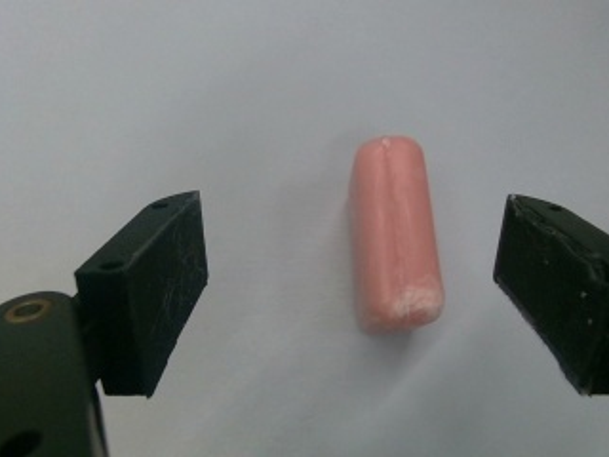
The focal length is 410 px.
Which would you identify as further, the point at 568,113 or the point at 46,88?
the point at 46,88

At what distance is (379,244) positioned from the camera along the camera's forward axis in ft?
0.512

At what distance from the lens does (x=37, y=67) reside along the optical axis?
0.834 ft

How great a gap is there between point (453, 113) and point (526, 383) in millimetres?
146

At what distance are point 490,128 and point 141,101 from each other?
200 mm

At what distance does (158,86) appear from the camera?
0.246 meters

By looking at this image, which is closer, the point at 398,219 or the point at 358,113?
the point at 398,219

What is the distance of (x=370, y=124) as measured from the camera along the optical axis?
0.231 m

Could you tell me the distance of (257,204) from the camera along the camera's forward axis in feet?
0.720

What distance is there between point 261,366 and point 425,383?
0.076 m

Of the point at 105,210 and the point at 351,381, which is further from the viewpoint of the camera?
the point at 105,210

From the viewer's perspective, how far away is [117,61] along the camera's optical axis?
0.831 feet

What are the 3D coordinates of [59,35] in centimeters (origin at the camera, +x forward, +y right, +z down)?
(26.1, -15.0, -11.9)

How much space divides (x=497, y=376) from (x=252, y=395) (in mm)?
114

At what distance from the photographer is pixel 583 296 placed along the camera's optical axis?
74 mm

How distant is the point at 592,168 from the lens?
217 mm

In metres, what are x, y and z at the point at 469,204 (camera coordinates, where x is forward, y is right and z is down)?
(0.213, 0.087, -0.013)
